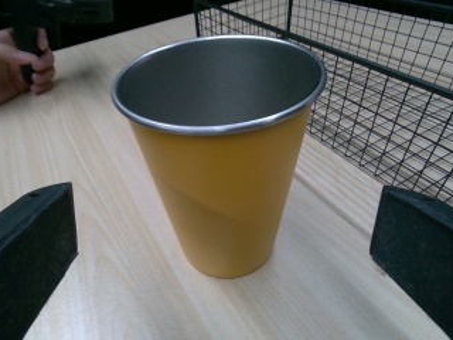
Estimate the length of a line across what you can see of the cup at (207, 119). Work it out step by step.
Physical span ~ 10.2 cm
Endpoints: (173, 227), (234, 35)
Span in the image = sqrt((234 - 173)**2 + (227 - 35)**2) = 201 px
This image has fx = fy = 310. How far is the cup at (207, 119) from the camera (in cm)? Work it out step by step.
Distance from the camera = focal length * physical span / span in the image = 310 * 10.2 / 201 = 15.7 cm
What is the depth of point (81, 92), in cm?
38.4
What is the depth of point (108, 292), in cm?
17.9
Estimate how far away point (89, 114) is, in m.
0.341
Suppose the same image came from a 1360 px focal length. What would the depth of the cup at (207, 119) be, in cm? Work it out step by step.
Distance from the camera = focal length * physical span / span in the image = 1360 * 10.2 / 201 = 69.0 cm
